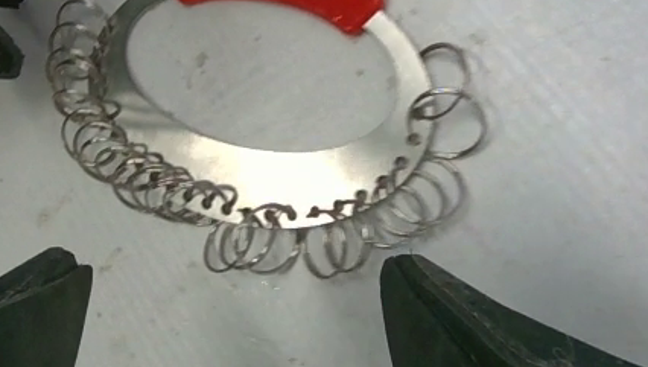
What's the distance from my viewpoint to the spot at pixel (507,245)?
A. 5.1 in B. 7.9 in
B
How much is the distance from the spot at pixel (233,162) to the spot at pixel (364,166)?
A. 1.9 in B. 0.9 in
A
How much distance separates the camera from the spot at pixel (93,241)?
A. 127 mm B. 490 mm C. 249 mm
C
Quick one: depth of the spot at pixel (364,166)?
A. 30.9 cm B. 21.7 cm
B
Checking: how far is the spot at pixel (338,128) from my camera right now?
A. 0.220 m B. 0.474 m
A
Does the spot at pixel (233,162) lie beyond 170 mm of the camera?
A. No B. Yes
B
